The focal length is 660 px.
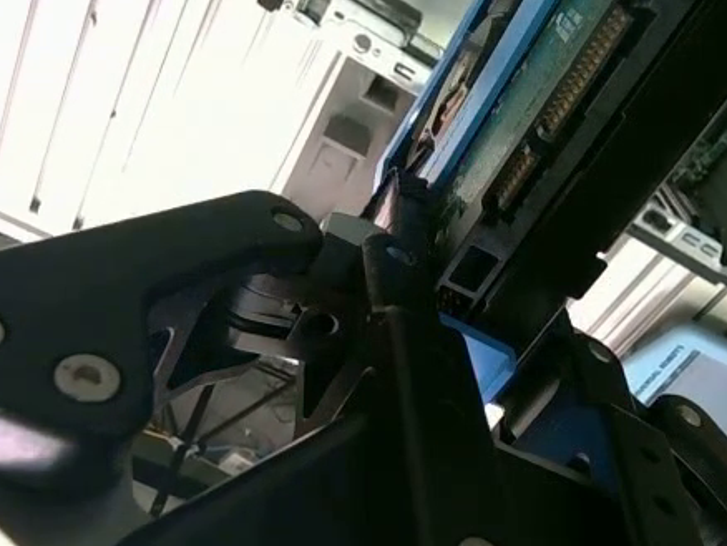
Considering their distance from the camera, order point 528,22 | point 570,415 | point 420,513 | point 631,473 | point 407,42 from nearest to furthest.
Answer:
point 420,513 < point 631,473 < point 570,415 < point 528,22 < point 407,42

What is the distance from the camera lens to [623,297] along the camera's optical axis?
619mm

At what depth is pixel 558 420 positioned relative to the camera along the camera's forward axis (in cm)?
11.1

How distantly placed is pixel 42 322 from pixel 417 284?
57 mm

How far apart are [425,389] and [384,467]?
0.46 inches

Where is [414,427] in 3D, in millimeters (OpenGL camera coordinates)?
(6, -18, -77)

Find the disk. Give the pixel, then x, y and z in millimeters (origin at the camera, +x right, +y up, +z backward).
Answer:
(558, 72), at (34, 35, -111)

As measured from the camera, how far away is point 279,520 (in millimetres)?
68

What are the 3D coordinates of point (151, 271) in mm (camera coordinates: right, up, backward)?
(-27, 0, -89)

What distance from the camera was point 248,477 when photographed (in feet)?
0.23

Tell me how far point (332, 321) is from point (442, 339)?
2.6 cm

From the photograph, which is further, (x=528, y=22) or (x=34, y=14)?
(x=34, y=14)

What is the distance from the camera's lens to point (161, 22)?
1.733 ft

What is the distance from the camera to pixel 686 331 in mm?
591

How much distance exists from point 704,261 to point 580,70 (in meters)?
0.34

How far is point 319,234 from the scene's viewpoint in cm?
11.5

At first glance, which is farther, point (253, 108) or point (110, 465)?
point (253, 108)

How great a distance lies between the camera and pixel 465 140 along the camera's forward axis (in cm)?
14.4
